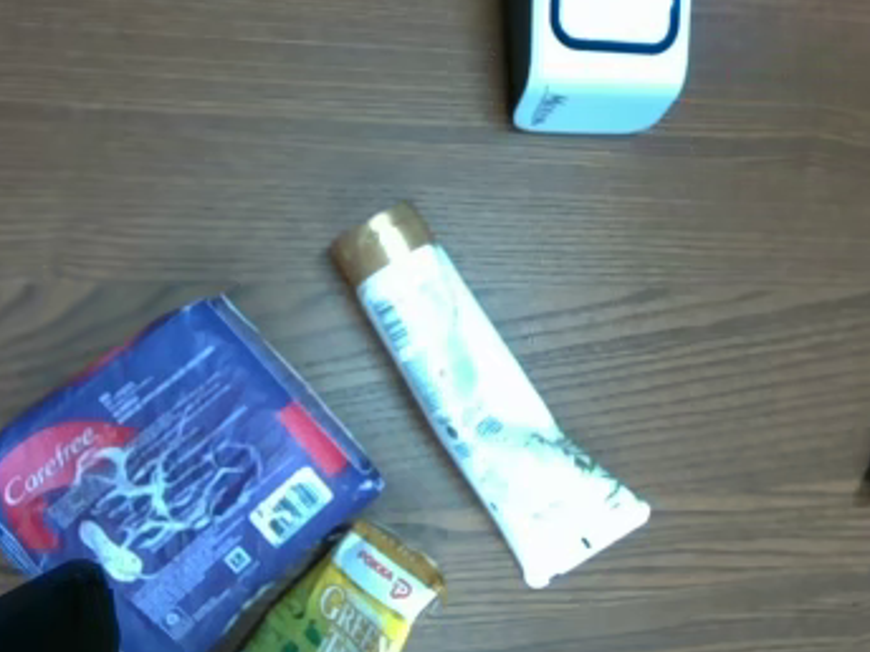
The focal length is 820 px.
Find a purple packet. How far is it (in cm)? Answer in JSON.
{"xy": [183, 468], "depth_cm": 34.8}
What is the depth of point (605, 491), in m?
0.422
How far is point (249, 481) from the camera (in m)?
0.356
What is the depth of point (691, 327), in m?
0.492
